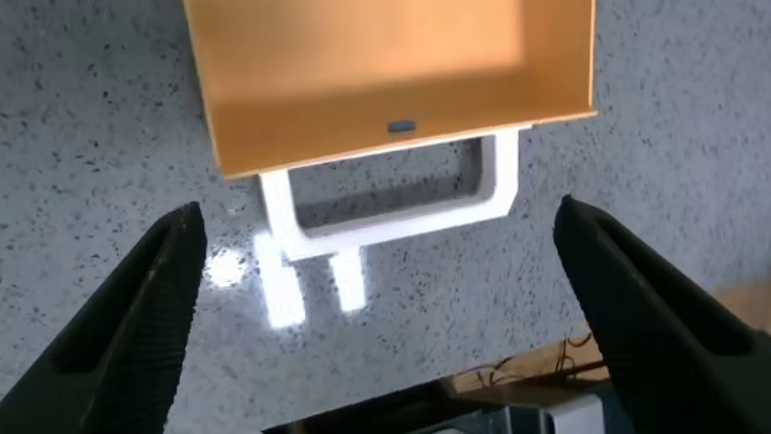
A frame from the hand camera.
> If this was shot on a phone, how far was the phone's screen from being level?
24 deg
